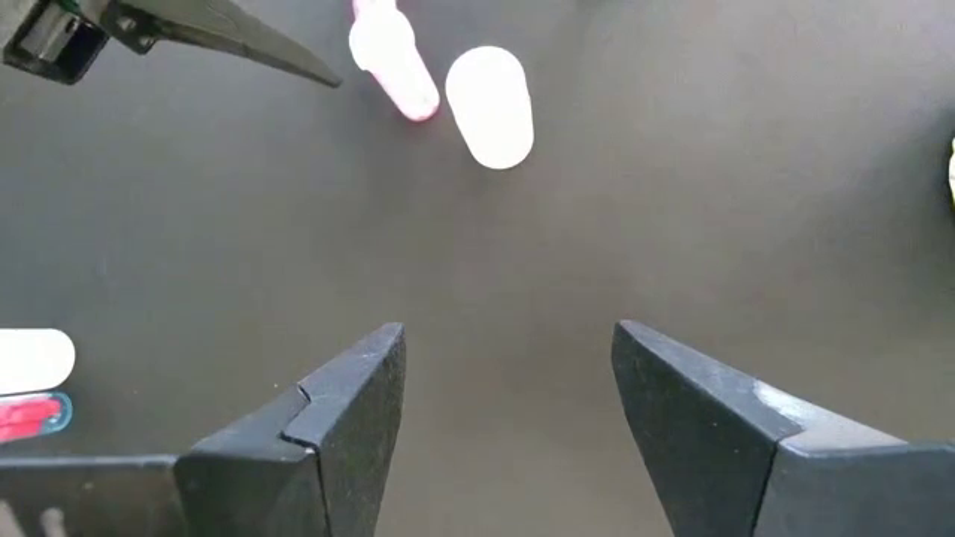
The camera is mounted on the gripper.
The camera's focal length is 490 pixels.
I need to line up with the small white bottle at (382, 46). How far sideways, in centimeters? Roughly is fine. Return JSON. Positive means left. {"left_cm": 5}
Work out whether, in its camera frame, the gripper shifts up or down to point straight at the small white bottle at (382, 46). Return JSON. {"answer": "up"}
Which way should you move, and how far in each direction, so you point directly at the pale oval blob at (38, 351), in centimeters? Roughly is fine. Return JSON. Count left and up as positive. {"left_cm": 25, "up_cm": -8}
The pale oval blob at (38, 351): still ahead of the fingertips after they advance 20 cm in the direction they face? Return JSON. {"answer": false}
